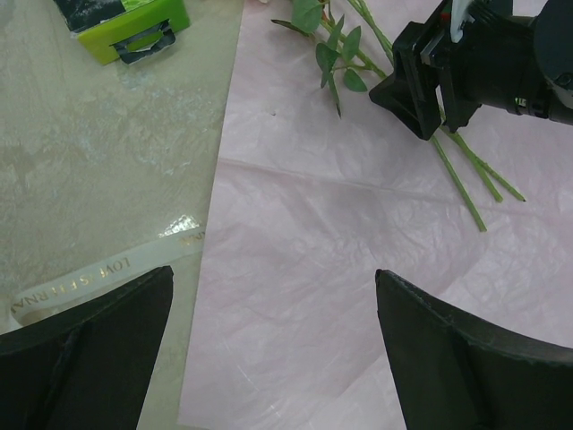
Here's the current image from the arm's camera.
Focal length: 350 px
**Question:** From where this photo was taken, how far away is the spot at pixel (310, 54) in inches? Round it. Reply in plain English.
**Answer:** The spot at pixel (310, 54) is at a depth of 14 inches.

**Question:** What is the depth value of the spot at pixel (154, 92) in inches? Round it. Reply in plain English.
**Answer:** The spot at pixel (154, 92) lies at roughly 13 inches from the camera.

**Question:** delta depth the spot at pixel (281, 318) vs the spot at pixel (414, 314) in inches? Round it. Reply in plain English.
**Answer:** The depth of the spot at pixel (281, 318) minus the depth of the spot at pixel (414, 314) comes out to 10 inches.

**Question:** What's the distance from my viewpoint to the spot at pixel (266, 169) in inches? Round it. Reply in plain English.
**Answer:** Relative to the camera, the spot at pixel (266, 169) sits at a depth of 14 inches.

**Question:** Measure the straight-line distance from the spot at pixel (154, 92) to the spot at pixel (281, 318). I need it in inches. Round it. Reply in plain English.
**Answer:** distance from the spot at pixel (154, 92) to the spot at pixel (281, 318) is roughly 10 inches

